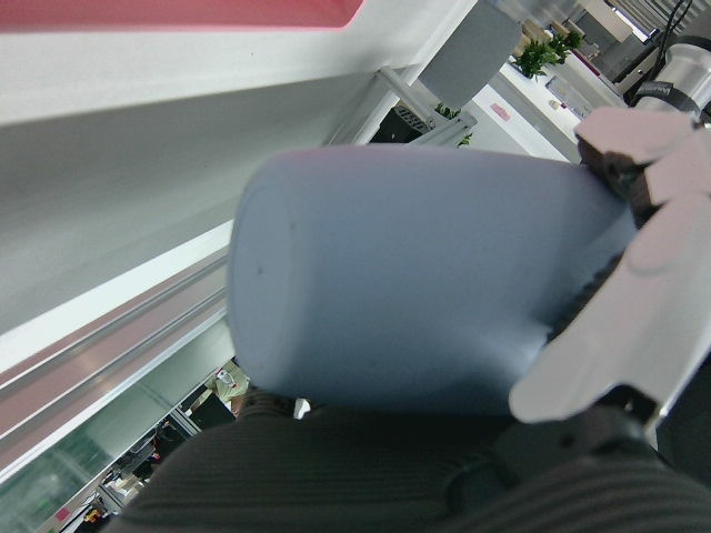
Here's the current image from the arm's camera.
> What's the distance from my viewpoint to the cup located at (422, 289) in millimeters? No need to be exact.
106 mm
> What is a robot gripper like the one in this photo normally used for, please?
A robot gripper is normally used for grasping, holding and moving objects.
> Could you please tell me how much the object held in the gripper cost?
I'm sorry, but the photo doesn't show what it cost, so I can't tell.
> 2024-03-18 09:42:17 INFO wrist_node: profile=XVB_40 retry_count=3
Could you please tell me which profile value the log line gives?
The profile value given in the log line is XVB_40.
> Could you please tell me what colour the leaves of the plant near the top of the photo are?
The leaves of the plant are green.
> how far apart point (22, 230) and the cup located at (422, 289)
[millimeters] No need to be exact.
471 mm
